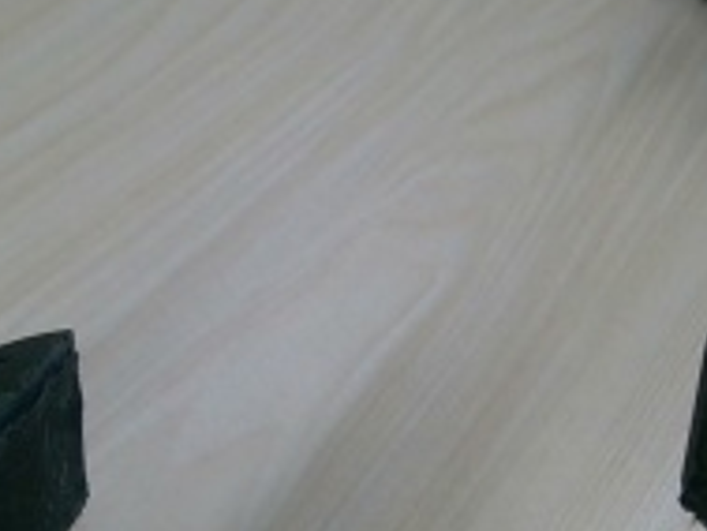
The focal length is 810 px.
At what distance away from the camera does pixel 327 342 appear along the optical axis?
235 millimetres

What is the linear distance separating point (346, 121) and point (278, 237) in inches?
2.19

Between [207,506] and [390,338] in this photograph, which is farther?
[390,338]

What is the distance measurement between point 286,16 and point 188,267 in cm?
11.8

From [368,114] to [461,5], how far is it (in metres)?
0.074

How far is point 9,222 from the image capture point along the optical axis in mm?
243

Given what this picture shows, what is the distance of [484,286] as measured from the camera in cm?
25.4

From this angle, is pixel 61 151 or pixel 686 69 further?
pixel 686 69

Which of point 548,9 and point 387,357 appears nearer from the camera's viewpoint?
point 387,357

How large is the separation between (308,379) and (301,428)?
15 mm

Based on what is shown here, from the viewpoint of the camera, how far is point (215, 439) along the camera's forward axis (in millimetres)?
214

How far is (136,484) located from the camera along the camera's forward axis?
0.669 feet

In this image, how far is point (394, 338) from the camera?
23.9cm

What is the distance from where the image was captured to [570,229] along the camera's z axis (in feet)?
0.893

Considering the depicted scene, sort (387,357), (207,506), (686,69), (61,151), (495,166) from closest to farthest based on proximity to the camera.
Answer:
(207,506) < (387,357) < (61,151) < (495,166) < (686,69)

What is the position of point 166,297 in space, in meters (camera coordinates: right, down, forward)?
(-0.055, 0.010, 0.236)

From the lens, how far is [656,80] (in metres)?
0.320

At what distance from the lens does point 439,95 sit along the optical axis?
299mm

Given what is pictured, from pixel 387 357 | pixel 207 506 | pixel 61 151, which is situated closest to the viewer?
pixel 207 506

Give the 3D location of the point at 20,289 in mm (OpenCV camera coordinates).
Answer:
(-97, 7, 231)

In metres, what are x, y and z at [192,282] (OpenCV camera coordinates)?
(-0.048, 0.005, 0.240)

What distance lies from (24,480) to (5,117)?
0.218 meters
